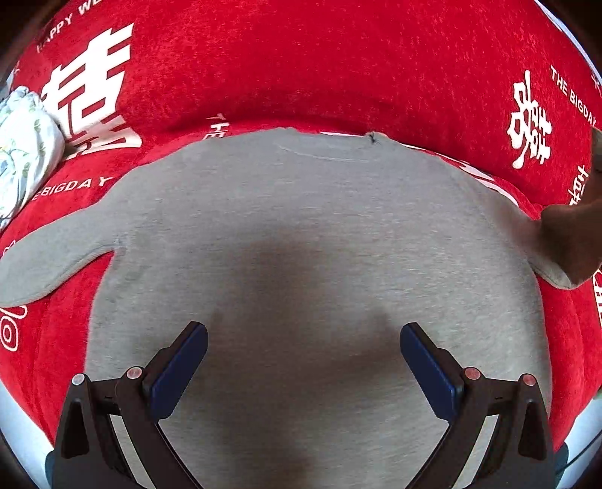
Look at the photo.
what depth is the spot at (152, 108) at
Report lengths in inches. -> approx. 10.0 in
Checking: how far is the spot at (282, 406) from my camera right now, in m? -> approx. 0.107 m
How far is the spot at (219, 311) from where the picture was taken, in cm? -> approx. 13.5 cm
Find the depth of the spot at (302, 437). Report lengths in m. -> approx. 0.097 m
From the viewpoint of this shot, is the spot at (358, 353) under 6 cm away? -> no
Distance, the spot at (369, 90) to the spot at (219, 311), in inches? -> approx. 12.3 in
